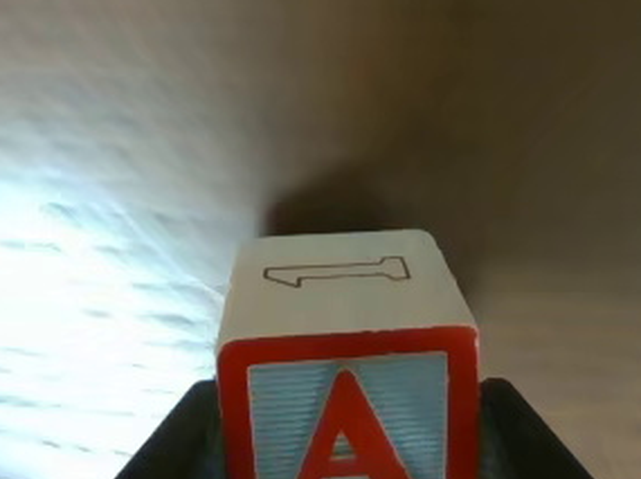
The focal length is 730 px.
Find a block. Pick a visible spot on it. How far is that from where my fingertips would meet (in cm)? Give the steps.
Where the fingertips would meet: at (340, 440), depth ≈ 9.5 cm
Block: at (345, 333), depth ≈ 8.0 cm
Forward = object depth − fingertip depth = 8.0 − 9.5 = -1.5 cm
Right of the fingertips ≈ 0.1 cm
Down from the fingertips ≈ -1.7 cm
Distance = √(forward² + right² + down²) = √((-1.5)² + 0.1² + (-1.7)²) = 2.3 cm
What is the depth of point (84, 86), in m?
0.110
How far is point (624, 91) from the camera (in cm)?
11.0
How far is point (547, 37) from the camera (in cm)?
10.8
